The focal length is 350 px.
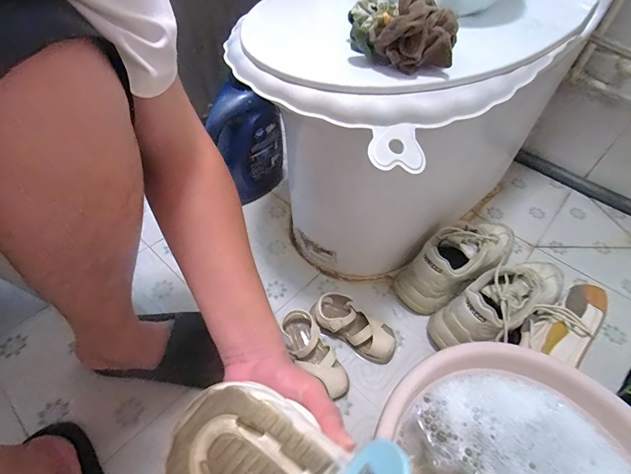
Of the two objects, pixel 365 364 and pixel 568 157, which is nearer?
pixel 365 364

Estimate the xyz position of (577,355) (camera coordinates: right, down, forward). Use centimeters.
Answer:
(42.7, 19.4, 57.0)

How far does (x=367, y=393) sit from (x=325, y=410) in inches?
11.47

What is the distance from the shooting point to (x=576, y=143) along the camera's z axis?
0.868 m

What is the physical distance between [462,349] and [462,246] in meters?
0.220

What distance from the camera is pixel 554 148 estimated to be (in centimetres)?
91.5

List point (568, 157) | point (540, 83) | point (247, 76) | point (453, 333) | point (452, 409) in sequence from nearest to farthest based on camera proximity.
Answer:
1. point (247, 76)
2. point (452, 409)
3. point (453, 333)
4. point (540, 83)
5. point (568, 157)

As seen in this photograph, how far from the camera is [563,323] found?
564mm

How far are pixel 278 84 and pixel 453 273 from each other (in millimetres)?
430

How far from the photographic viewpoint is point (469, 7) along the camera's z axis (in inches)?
17.96

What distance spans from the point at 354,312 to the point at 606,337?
1.559 feet

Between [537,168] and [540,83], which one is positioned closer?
[540,83]

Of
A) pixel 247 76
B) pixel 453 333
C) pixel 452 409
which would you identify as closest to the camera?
pixel 247 76

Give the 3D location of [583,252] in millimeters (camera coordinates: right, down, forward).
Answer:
(603, 35, 788)

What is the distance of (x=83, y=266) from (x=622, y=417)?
0.634m

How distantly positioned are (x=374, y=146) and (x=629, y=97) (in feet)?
2.464

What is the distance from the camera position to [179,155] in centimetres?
33.3

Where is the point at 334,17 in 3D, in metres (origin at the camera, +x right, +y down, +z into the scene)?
(0.039, -0.467, 0.742)

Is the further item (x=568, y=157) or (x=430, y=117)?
(x=568, y=157)

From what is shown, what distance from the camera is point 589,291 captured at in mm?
609

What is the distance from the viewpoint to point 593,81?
0.759 m

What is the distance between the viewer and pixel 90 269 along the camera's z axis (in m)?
0.325

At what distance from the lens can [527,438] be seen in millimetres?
436
